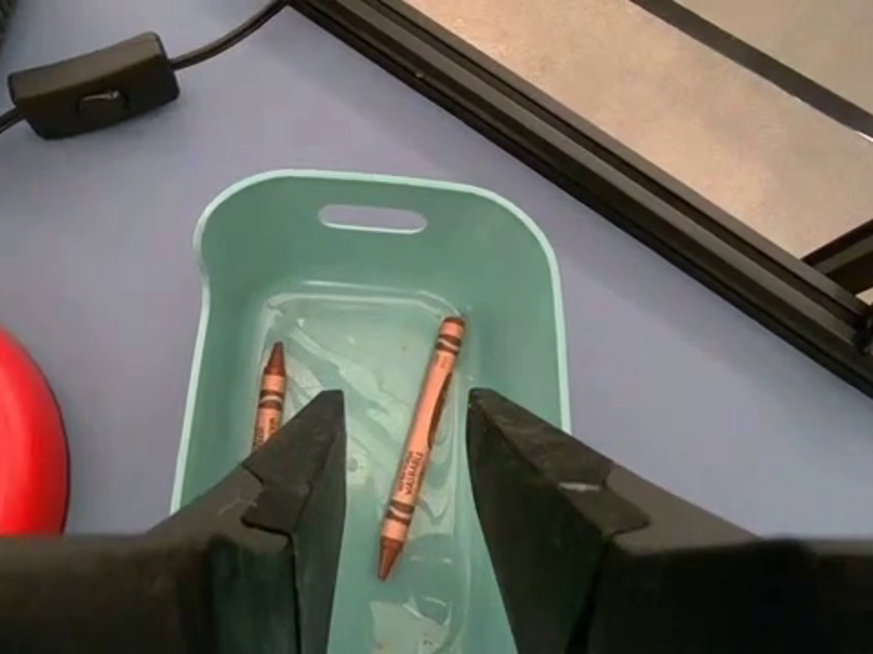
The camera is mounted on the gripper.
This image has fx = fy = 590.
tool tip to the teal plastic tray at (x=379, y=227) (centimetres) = 10
